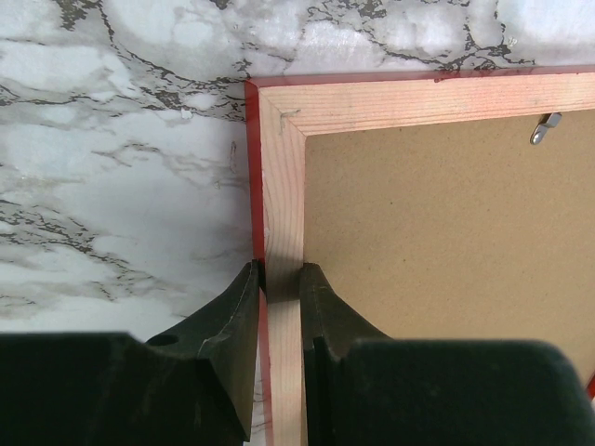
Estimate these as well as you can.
How far is it from the surface at (247, 174) over to the surface at (434, 155)?
3 inches
How far is it from the surface at (192, 229) over to the surface at (576, 61)?
7 inches
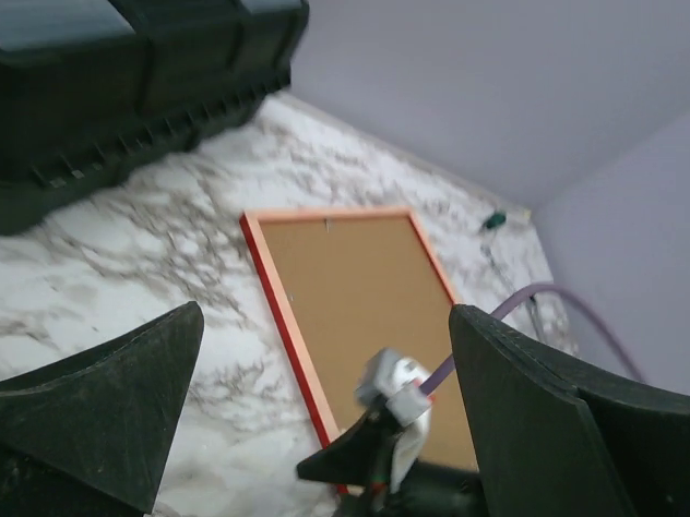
How far is it from the surface at (449, 473) over to the surface at (166, 319)?
10 inches
How far is it from the surface at (21, 238) over to the surface at (618, 488)?
20 inches
